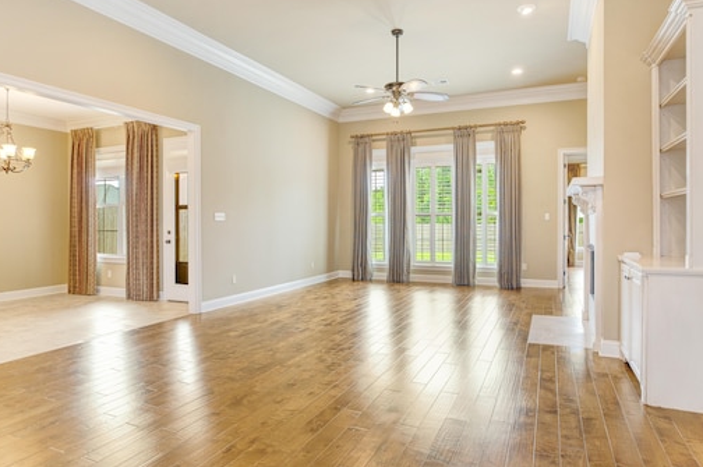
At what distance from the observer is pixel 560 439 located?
2277 millimetres

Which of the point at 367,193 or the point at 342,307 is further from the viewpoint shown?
the point at 367,193

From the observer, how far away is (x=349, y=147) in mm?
9085

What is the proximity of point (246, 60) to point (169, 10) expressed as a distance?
1470 millimetres

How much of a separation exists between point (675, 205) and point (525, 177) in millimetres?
4405

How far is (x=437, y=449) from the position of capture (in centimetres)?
223

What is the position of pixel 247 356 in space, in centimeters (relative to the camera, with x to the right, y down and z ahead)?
(-92, 109, 395)

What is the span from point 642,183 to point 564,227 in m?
4.32

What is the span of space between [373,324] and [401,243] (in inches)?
140

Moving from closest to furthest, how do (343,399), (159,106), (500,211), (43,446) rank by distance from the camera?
1. (43,446)
2. (343,399)
3. (159,106)
4. (500,211)

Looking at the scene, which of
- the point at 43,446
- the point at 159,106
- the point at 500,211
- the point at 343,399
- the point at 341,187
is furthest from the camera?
the point at 341,187

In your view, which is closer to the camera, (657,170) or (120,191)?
(657,170)

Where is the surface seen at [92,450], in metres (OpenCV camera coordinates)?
(-1.33, 1.12, 2.36)

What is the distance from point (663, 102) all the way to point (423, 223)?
17.9ft

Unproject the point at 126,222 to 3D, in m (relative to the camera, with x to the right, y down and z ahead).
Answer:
(-3.67, -0.19, 7.34)

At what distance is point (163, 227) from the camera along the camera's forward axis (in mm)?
7078

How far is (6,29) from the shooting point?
3740 millimetres

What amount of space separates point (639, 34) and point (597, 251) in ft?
6.23

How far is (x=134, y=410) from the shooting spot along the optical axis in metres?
2.85

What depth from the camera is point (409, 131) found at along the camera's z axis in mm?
8374

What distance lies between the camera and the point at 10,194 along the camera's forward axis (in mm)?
7555

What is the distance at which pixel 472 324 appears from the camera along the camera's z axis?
4945mm

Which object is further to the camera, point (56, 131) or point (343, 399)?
point (56, 131)
